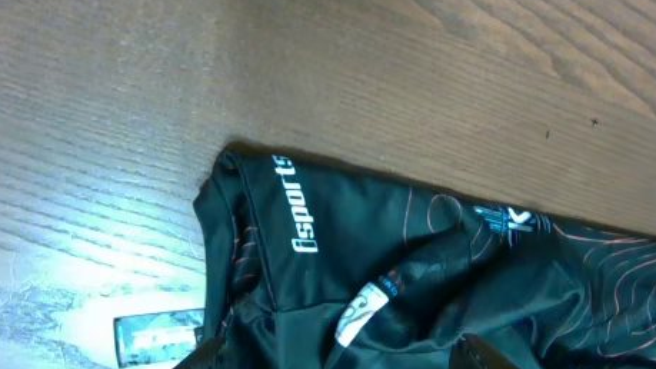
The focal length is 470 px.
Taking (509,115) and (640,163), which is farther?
(640,163)

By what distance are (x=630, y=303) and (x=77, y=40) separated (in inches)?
15.53

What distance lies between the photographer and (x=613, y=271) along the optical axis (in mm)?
324

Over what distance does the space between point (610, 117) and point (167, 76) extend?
11.26 inches

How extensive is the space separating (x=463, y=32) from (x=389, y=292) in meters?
0.161

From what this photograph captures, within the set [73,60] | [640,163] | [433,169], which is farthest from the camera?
[640,163]

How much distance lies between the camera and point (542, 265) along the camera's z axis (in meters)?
0.281

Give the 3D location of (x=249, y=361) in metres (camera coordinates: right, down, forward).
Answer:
(-0.044, 0.099, 0.258)

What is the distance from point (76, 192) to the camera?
0.240 m

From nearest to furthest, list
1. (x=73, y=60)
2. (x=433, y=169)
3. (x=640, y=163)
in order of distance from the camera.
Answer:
(x=73, y=60) → (x=433, y=169) → (x=640, y=163)

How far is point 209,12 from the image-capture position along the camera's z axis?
243mm

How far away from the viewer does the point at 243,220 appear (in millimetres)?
252

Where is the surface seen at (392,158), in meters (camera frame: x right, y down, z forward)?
(0.039, -0.016, 0.278)

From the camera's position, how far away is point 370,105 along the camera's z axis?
0.270 m

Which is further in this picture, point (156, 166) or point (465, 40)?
point (465, 40)

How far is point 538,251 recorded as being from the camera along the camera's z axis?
0.950 ft

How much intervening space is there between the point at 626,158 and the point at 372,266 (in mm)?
204

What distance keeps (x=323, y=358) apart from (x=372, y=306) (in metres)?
0.041

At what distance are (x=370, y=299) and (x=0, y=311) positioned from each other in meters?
0.193

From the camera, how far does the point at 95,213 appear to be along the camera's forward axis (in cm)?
24.4

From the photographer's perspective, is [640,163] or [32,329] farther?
[640,163]

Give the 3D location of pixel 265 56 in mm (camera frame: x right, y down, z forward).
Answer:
(-34, -69, 253)

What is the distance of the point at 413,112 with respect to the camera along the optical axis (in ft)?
0.910
